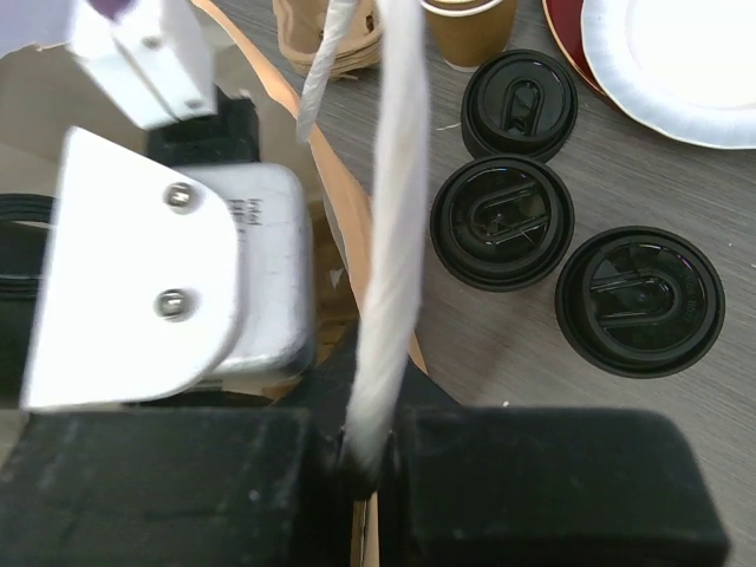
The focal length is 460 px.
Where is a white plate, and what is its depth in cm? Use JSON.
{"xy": [673, 62], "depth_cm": 35.0}
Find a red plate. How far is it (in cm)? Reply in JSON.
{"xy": [562, 24], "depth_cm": 38.3}
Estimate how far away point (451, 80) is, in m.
0.41
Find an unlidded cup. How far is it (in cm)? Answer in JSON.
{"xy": [470, 30], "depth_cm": 34.2}
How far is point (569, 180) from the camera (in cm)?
37.4
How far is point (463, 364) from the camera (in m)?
0.37
